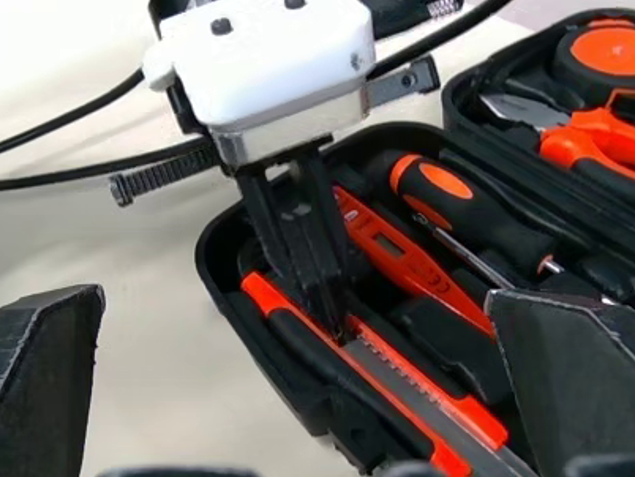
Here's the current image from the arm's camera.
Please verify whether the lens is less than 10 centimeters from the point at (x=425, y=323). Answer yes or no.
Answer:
no
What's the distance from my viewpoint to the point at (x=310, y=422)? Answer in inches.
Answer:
9 inches
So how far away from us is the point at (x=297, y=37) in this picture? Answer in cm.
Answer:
16 centimeters
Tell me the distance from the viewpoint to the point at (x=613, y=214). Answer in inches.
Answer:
10 inches
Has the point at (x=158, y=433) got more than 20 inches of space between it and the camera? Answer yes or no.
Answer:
no
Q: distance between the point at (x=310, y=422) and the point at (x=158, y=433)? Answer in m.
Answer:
0.06 meters
